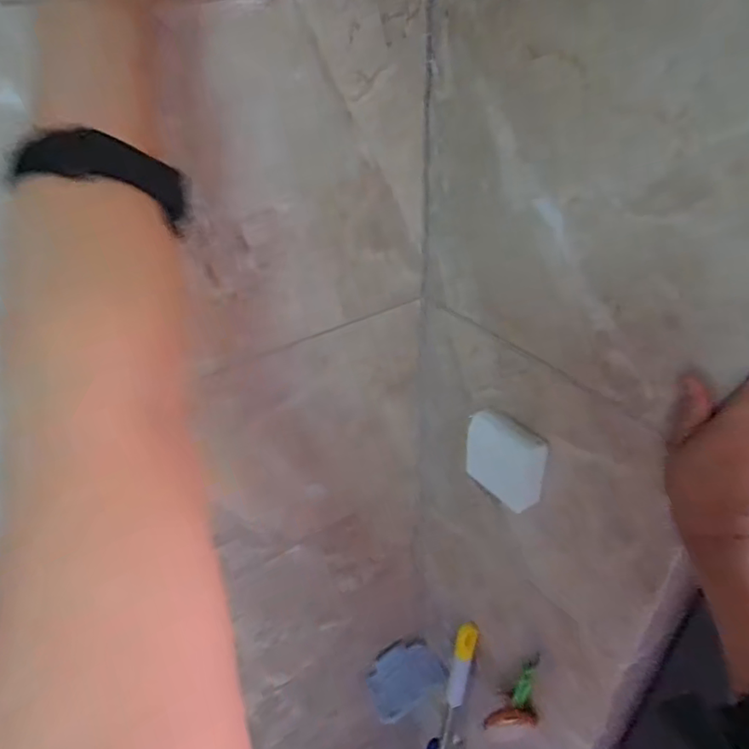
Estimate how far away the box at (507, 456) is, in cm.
60.0
